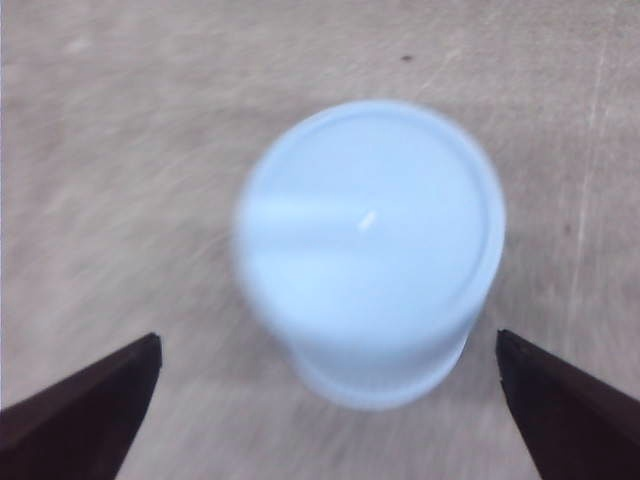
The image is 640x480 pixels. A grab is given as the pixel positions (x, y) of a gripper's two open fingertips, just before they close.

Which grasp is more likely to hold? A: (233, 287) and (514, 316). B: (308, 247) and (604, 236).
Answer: A

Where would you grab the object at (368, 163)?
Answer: [[231, 266], [520, 254]]

